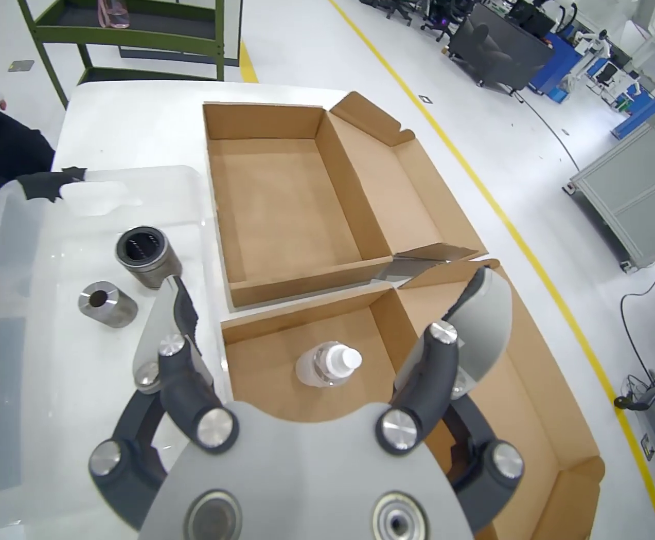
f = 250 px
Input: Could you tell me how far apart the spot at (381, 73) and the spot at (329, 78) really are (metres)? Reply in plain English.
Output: I get 0.58 metres.
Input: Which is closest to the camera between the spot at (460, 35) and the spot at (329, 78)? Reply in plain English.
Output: The spot at (329, 78) is in front.
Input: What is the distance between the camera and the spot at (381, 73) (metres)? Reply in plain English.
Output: Somewhere near 1.99 metres.
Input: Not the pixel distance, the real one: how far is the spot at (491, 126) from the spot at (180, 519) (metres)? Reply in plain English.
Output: Straight line: 2.92 metres.
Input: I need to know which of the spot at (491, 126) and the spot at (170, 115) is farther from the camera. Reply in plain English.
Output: The spot at (491, 126) is further.
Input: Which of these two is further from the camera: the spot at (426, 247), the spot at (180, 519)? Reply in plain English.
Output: Farther: the spot at (426, 247)
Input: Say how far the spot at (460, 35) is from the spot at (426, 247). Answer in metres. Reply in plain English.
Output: 3.58 metres or so.
